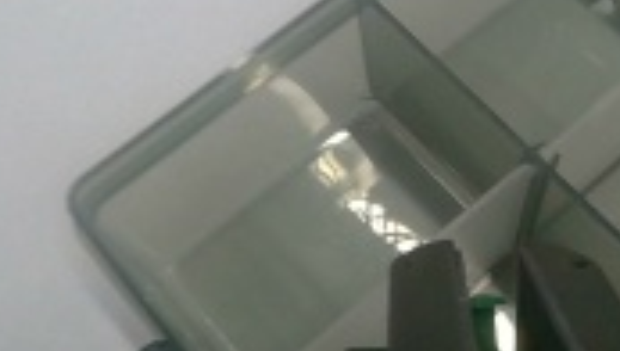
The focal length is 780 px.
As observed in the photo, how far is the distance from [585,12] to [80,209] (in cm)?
12.2

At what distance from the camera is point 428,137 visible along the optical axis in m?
0.167

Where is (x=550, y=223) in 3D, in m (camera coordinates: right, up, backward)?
(0.044, -0.009, -0.138)

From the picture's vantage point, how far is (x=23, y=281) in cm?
17.6

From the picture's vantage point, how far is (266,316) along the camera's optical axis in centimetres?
16.3

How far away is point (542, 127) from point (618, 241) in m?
0.059

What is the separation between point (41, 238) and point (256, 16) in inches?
2.82

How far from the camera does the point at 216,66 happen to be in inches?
7.56

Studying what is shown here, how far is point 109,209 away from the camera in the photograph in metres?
0.141

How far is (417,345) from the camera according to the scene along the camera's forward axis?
76 mm

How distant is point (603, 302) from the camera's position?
78 mm

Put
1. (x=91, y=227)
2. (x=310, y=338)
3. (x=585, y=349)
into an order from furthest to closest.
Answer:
(x=310, y=338) > (x=91, y=227) > (x=585, y=349)

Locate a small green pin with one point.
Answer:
(485, 334)

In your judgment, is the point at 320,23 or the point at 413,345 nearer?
the point at 413,345

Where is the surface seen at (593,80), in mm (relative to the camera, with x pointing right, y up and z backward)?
(65, 22, -176)

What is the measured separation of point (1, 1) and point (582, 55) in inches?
5.59

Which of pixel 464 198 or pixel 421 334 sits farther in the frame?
pixel 464 198

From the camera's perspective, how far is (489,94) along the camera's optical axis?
0.178 metres
